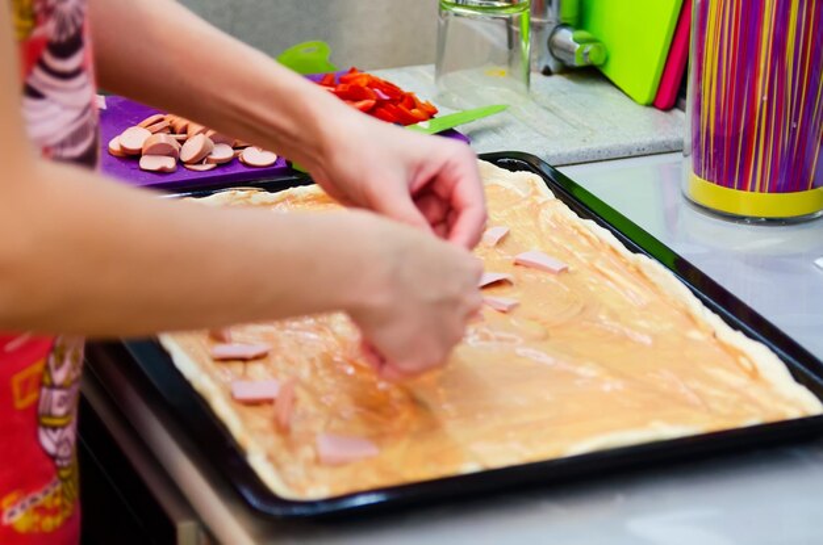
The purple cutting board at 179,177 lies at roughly fifty-six inches from the camera.
